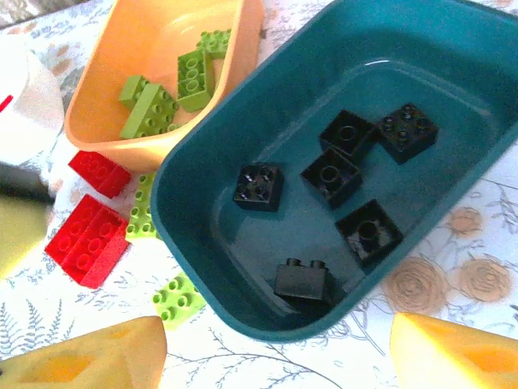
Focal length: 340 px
Right or left: which way to slide the gripper toward the red lego at (88, 245)?
left

Report the distance the dark teal tub at (464, 60) lies ahead of the fingertips along the gripper's heading. Measure in cm. Roughly is fine.
around 19 centimetres

Along the approach vector, what's the offset from the TCP to the red lego at (88, 245)? Measure in cm. Roughly is fine.
around 18 centimetres

how far is the orange tub at (147, 33) in front of gripper along the direction its pointing
Measure in cm. Roughly is fine.
around 38 centimetres

Would lining up on the dark teal tub at (464, 60) mean heading right?
yes

Give the lateral move that would center the gripper on the orange tub at (147, 33). Measure in cm. Roughly is fine.
left 15 centimetres

